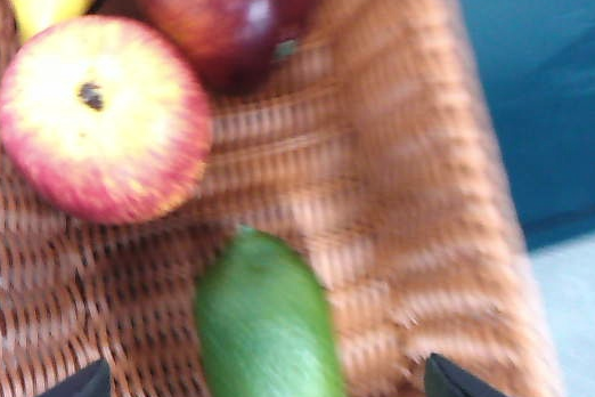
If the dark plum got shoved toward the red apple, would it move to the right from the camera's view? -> no
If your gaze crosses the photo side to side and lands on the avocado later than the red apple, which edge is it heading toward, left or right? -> right
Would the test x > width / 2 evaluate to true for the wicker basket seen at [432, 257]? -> yes
